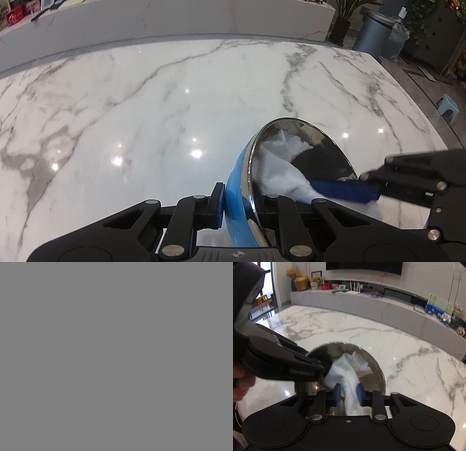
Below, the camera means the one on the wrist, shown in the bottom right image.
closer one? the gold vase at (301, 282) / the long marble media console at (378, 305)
The long marble media console.
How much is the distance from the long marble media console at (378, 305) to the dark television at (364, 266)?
2.1 feet.
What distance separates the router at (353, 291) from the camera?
4.6 feet.
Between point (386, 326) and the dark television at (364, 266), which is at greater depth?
The dark television at (364, 266).
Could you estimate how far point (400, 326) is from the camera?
4.0 feet.
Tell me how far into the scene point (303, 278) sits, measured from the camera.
5.2 feet.
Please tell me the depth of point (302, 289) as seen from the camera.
5.8 feet.
